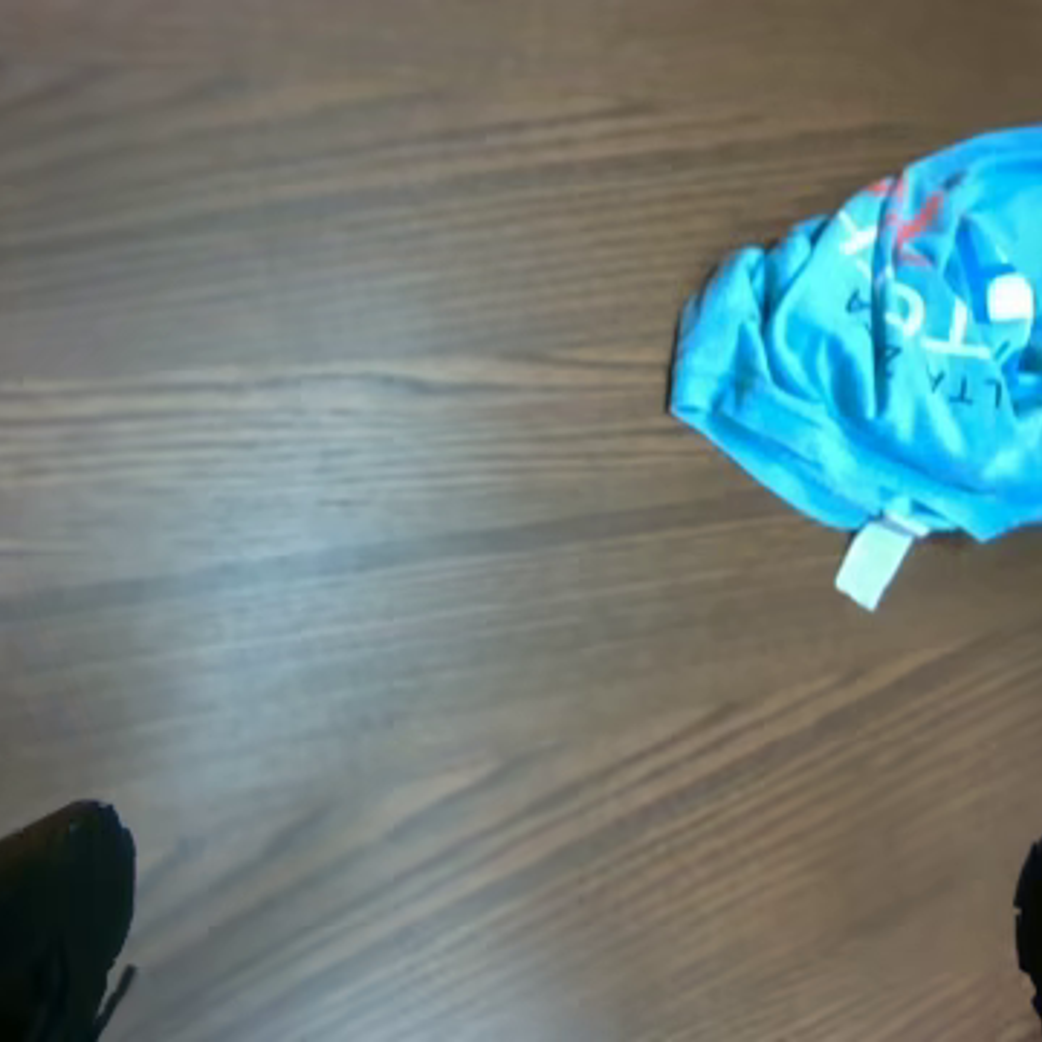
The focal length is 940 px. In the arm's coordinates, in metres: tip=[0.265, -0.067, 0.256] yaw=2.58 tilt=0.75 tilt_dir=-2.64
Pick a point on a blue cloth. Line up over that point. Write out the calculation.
Blue cloth: pixel (890, 380)
Where the gripper would land: (263, 739)
Error right in the picture ≈ 0.260 m
Error up in the picture ≈ 0.161 m
Picture right, in the arm's axes = (cos(yaw), sin(yaw)) = (cos(2.58), sin(2.58)) = (-0.846, 0.533)
Picture up, in the arm's axes = (-sin(yaw), cos(yaw)) = (-0.533, -0.846)
Move = error right * picture right + error up * picture up = 0.260 * (-0.846, 0.533) + 0.161 * (-0.533, -0.846) = (-0.306, 0.002) m
Goal = tip + move = (0.265, -0.067) + (-0.306, 0.002) = (-0.041, -0.065) m
Length of the move = sqrt((-0.306)^2 + 0.002^2) = 0.306 m
Lined up before moving (within 0.02 m)? 0.306 >= 0.02, so no
